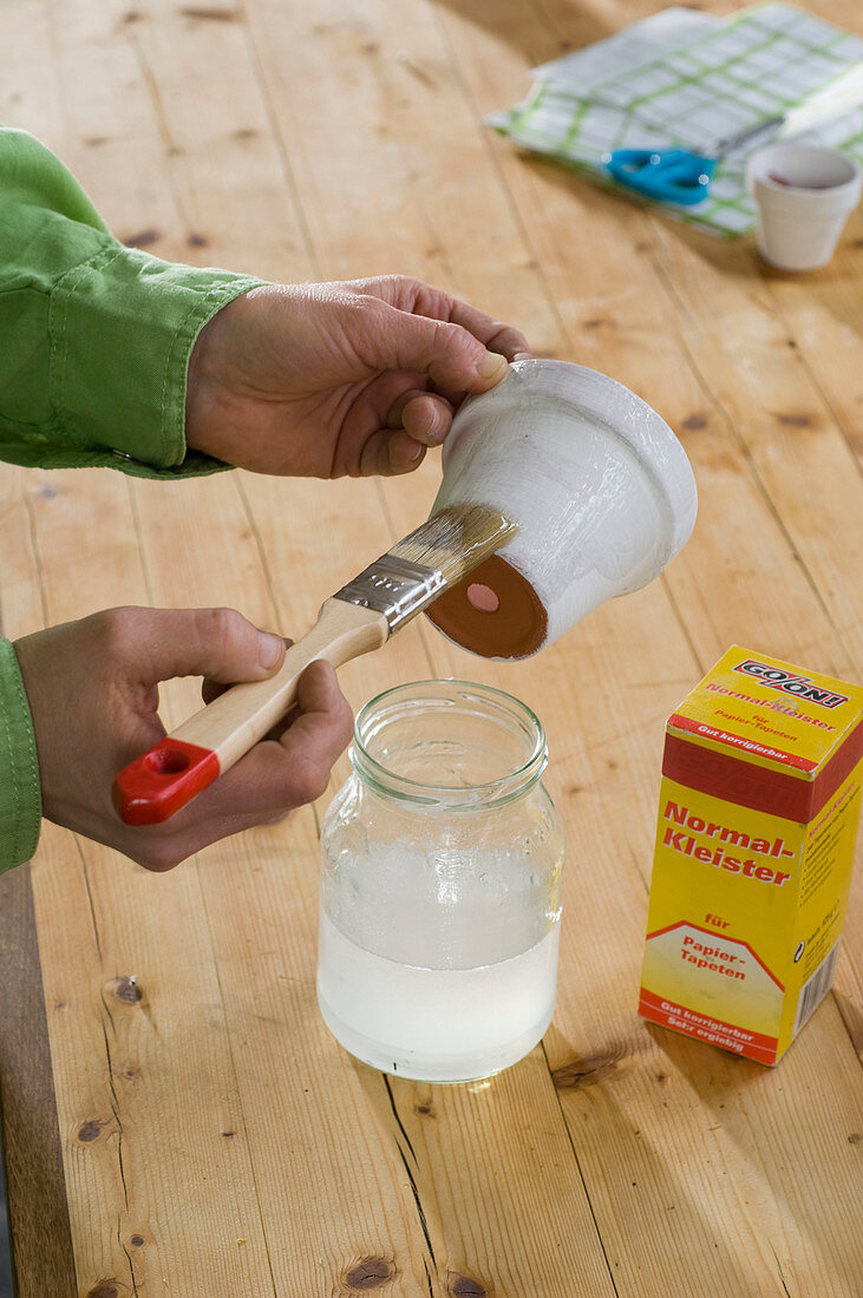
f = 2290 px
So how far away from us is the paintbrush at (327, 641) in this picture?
Depth: 76.1 centimetres.
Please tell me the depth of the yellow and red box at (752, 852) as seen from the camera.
That's 80.3 centimetres.
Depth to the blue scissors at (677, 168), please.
It's roughly 146.8 centimetres from the lens.
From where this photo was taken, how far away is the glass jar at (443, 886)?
About 82.6 centimetres from the camera.
